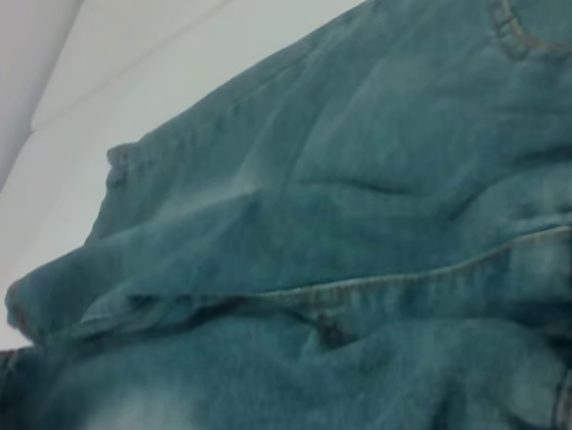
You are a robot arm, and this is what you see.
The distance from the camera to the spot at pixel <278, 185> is 0.41 m.
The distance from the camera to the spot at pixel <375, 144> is 0.34 m.
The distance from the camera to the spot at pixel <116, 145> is 0.64 m.
